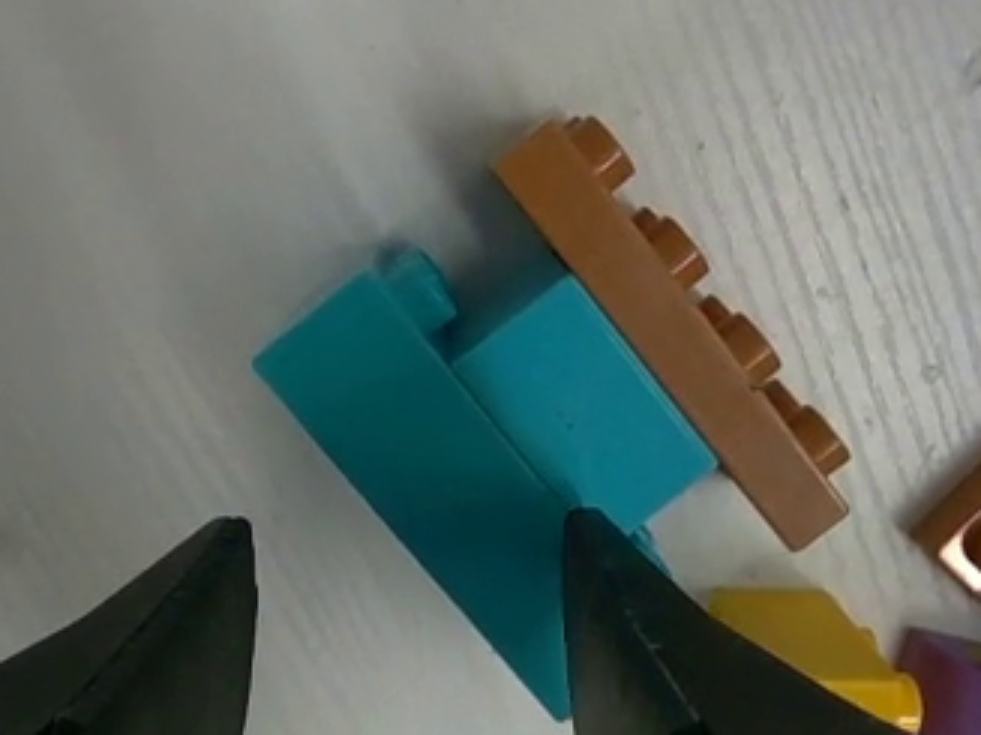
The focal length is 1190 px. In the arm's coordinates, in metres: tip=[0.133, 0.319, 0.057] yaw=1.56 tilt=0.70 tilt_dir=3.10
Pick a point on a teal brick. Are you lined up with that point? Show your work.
Teal brick: at (490, 445)
Going straight down, the gripper lands at: (408, 535)
Offset right in the picture ≈ 0.011 m
Offset up in the picture ≈ 0.012 m
Picture right, in the arm's axes = (cos(yaw), sin(yaw)) = (cos(1.56), sin(1.56)) = (0.011, 1.000)
Picture up, in the arm's axes = (-sin(yaw), cos(yaw)) = (-1.000, 0.011)
Move = offset right × picture right + offset up × picture up = 0.011 × (0.011, 1.000) + 0.012 × (-1.000, 0.011) = (-0.012, 0.011) m
Goal = tip + move = (0.133, 0.319) + (-0.012, 0.011) = (0.121, 0.330) m
Distance to move = √((-0.012)² + 0.011²) = 0.016 m
Lined up (within 0.02 m)? 0.016 < 0.02, so yes
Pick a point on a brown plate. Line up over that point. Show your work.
Brown plate: at (670, 337)
Going straight down, the gripper lands at: (408, 535)
Offset right in the picture ≈ 0.033 m
Offset up in the picture ≈ 0.024 m
Picture right, in the arm's axes = (cos(yaw), sin(yaw)) = (cos(1.56), sin(1.56)) = (0.011, 1.000)
Picture up, in the arm's axes = (-sin(yaw), cos(yaw)) = (-1.000, 0.011)
Move = offset right × picture right + offset up × picture up = 0.033 × (0.011, 1.000) + 0.024 × (-1.000, 0.011) = (-0.024, 0.033) m
Goal = tip + move = (0.133, 0.319) + (-0.024, 0.033) = (0.109, 0.352) m
Distance to move = √((-0.024)² + 0.033²) = 0.041 m
Lined up to begin with (within 0.02 m)? 0.041 ≥ 0.02, so no
